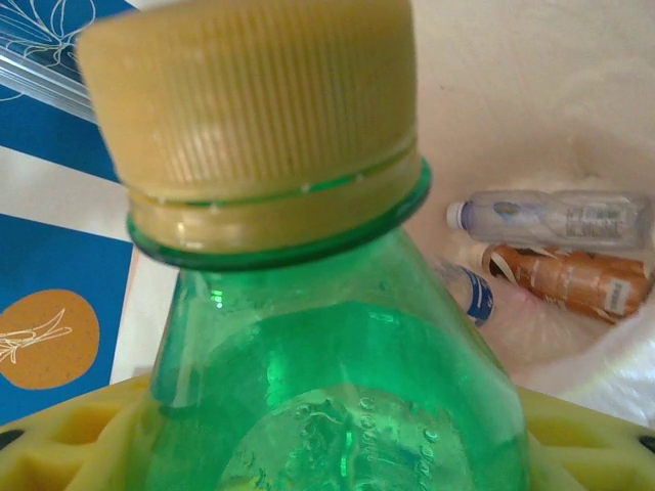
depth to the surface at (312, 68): 0.07 metres
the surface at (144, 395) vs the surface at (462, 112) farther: the surface at (462, 112)
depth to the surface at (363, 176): 0.08 metres
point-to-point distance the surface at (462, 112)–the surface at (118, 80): 0.34 metres
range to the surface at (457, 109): 0.35 metres
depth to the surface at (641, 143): 0.28 metres
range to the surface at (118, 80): 0.07 metres
